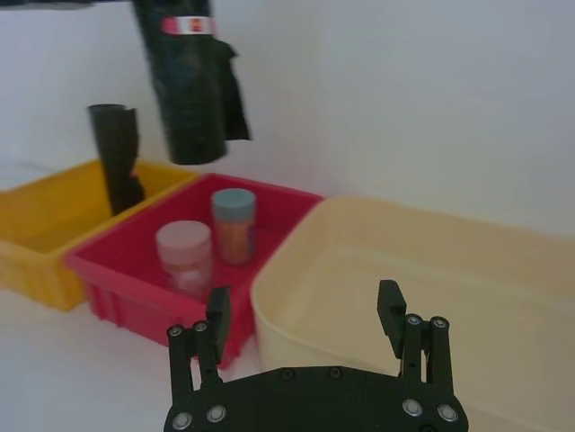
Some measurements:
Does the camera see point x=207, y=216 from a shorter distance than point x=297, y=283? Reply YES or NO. NO
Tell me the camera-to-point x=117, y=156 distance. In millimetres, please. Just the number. 449
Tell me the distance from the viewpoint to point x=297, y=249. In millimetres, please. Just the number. 374
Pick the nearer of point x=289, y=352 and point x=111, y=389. point x=289, y=352
